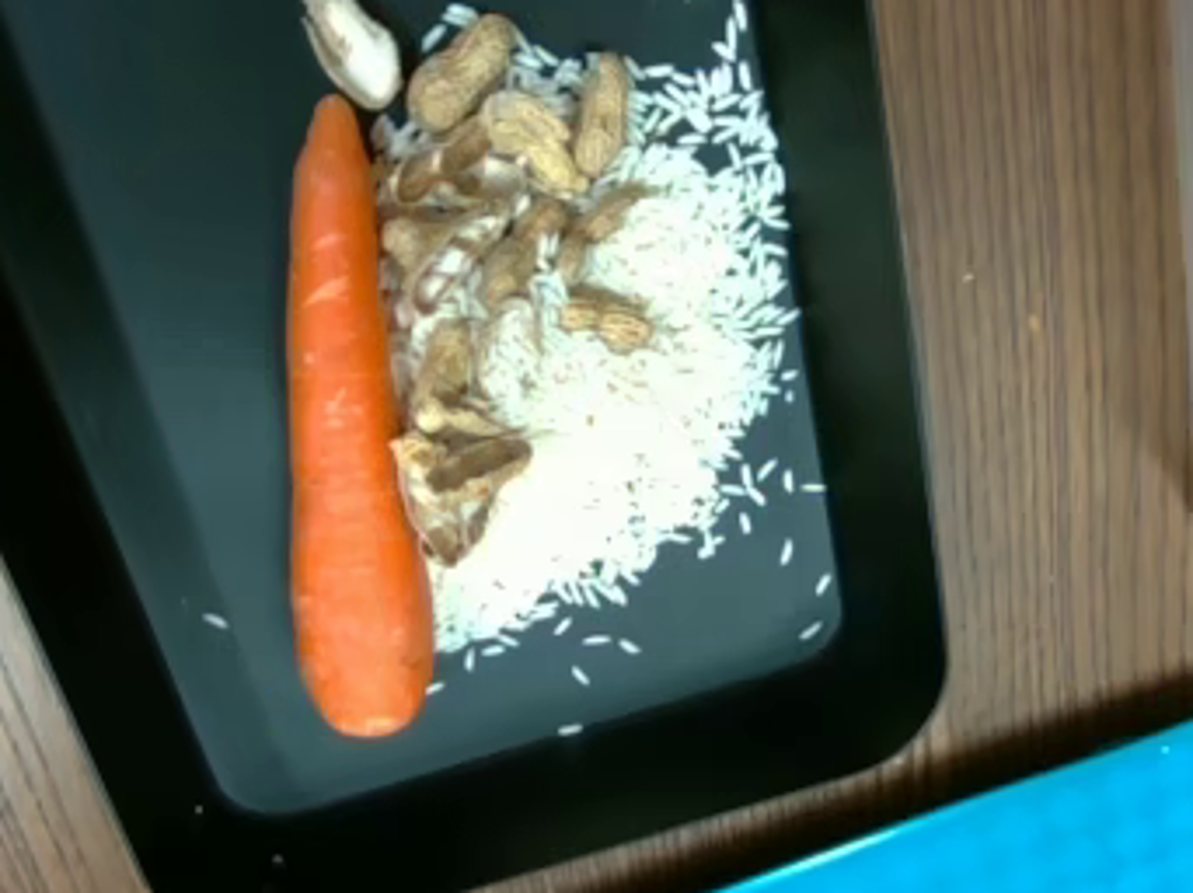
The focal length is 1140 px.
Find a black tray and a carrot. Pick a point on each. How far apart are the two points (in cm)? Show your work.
Black tray: at (54, 99), depth ≈ 22.5 cm
Carrot: at (357, 559), depth ≈ 24.0 cm
Gap across the image ≈ 10.8 cm
Depth gap = 24.0 - 22.5 = 1.5 cm
Total distance = sqrt(gap across the image^2 + depth gap^2) = sqrt(10.8^2 + 1.5^2) = 10.9 cm
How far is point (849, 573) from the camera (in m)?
0.292
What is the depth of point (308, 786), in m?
0.287
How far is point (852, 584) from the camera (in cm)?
29.2
